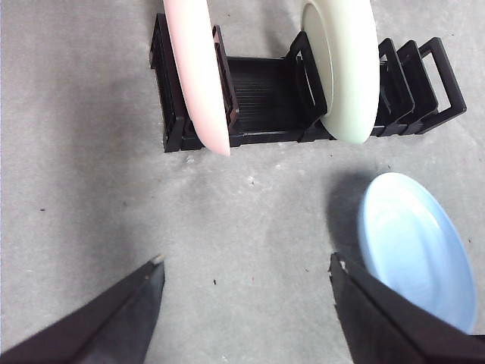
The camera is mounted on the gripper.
Would a 200 mm advance of the TCP along its approach vector fall short of the pink plate at pixel (198, 68)? Answer in JSON.
=> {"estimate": false}
How far into the scene is the green plate at pixel (345, 68), counting from the camera (mm)? Answer in JSON.
=> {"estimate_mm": 309}
the move, not forward, that aims the claw at the rack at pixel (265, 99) (mm)? Answer in JSON. Use signs: + is right and down.
=> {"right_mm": 22, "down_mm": -15}
How far is it, along the gripper's heading, from the fingertips to the rack (mm)? Answer in JSON.
=> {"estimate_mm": 351}
Please find the distance between the blue plate at pixel (413, 251) and the gripper's fingertips. (Unit: mm) Answer in JSON.
=> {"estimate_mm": 409}
